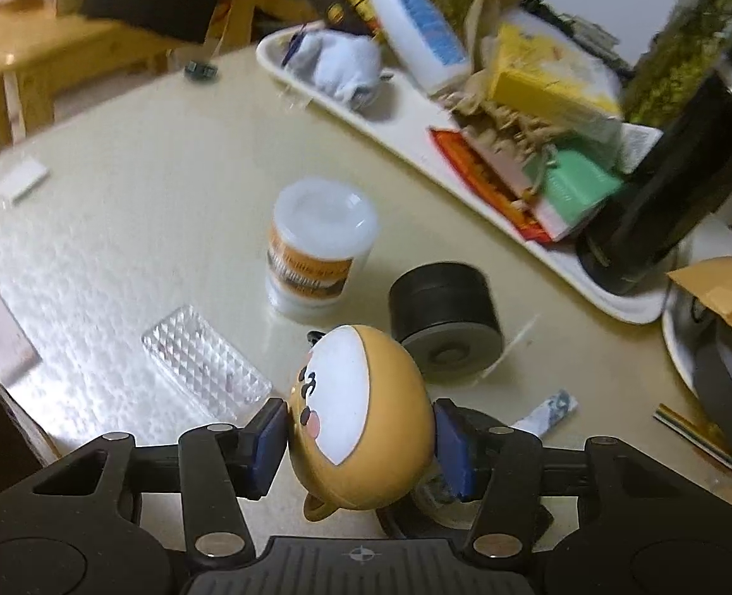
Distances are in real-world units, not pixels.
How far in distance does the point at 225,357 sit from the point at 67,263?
0.379 feet

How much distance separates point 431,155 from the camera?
36.7 centimetres

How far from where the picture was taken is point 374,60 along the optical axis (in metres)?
0.363

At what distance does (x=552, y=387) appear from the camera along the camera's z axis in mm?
277

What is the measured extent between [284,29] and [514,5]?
0.578m

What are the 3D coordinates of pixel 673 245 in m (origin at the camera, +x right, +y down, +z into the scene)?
(0.226, -0.038, 0.294)

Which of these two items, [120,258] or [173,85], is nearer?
[120,258]

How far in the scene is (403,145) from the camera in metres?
0.349

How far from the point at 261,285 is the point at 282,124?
0.156m

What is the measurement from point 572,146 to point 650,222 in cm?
8.3

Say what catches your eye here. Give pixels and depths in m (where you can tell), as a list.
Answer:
- white lidded jar (319, 253): 0.217 m
- black cylinder (445, 319): 0.216 m
- clear textured case (205, 363)
- tan cartoon figurine (360, 423): 0.123 m

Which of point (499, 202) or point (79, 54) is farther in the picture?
point (79, 54)

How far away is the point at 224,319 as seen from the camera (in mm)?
249

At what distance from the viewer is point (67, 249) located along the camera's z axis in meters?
0.245

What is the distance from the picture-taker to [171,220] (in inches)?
10.89

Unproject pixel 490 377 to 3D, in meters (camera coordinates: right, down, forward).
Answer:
(0.073, 0.047, 0.271)

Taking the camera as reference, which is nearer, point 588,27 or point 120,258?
point 120,258

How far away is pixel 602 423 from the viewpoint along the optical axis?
0.271 metres
